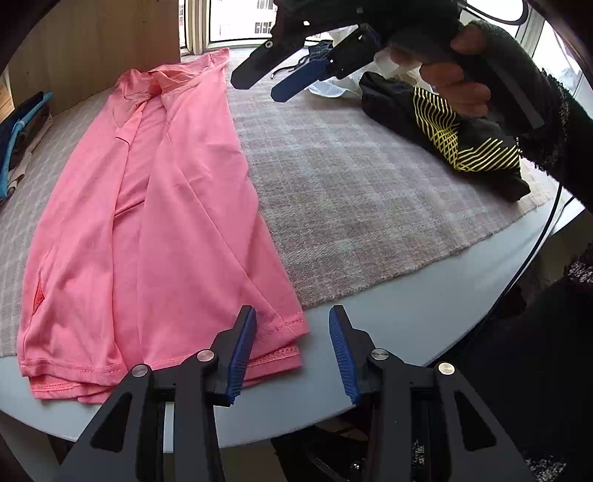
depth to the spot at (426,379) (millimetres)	62
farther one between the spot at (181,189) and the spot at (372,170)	spot at (372,170)
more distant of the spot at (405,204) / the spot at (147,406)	spot at (405,204)
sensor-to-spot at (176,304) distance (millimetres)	119
